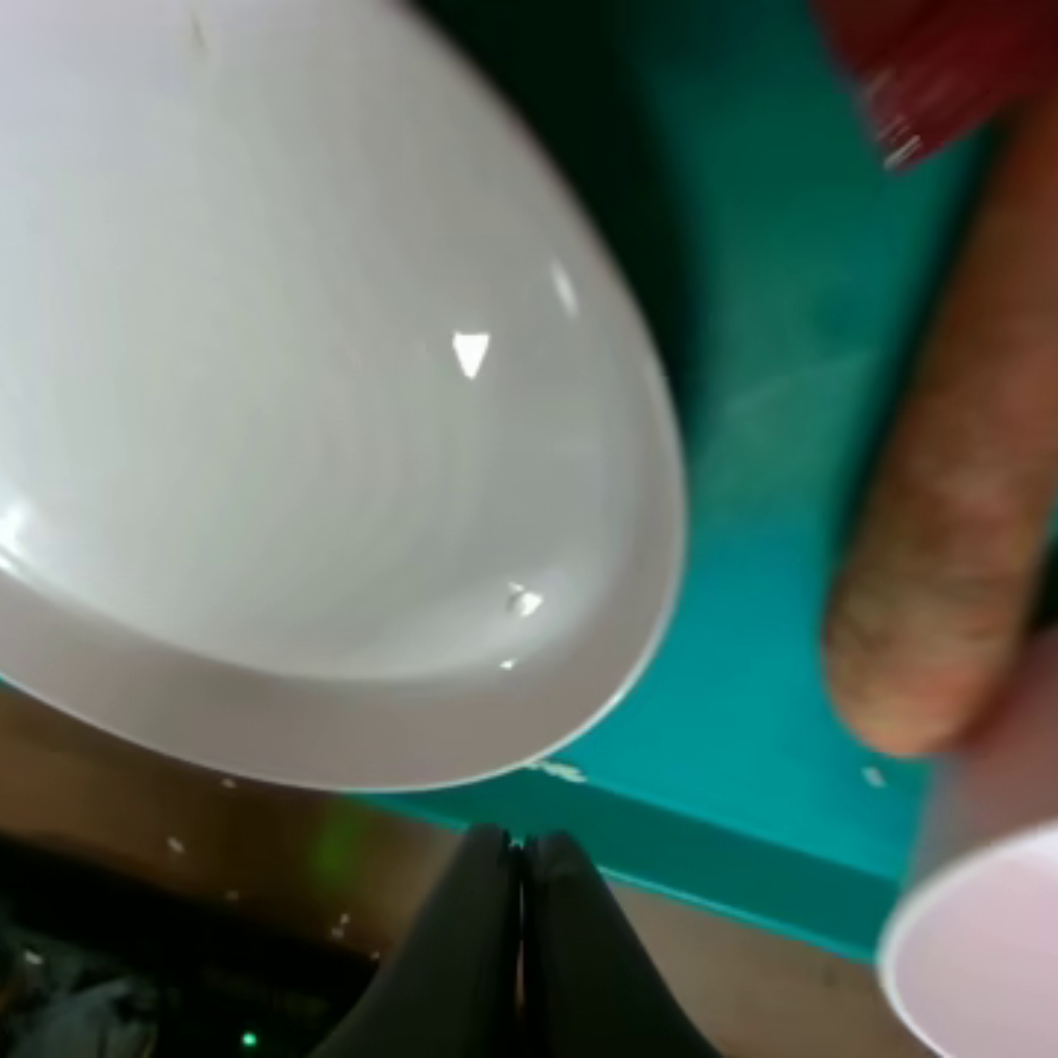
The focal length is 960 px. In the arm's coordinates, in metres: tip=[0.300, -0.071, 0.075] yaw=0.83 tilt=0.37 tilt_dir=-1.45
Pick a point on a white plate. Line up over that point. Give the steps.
White plate: pixel (119, 292)
Going straight down, the gripper lands at: (632, 460)
Gap right in the picture ≈ -0.089 m
Gap up in the picture ≈ 0.010 m
Picture right, in the arm's axes = (cos(yaw), sin(yaw)) = (cos(0.83), sin(0.83)) = (0.675, 0.738)
Picture up, in the arm's axes = (-sin(yaw), cos(yaw)) = (-0.738, 0.675)
Move = gap right * picture right + gap up * picture up = -0.089 * (0.675, 0.738) + 0.010 * (-0.738, 0.675) = (-0.067, -0.059) m
Goal = tip + move = (0.300, -0.071) + (-0.067, -0.059) = (0.233, -0.130) m
Distance to move = sqrt((-0.067)^2 + (-0.059)^2) = 0.089 m
Lined up to begin with (within 0.02 m)? 0.089 >= 0.02, so no
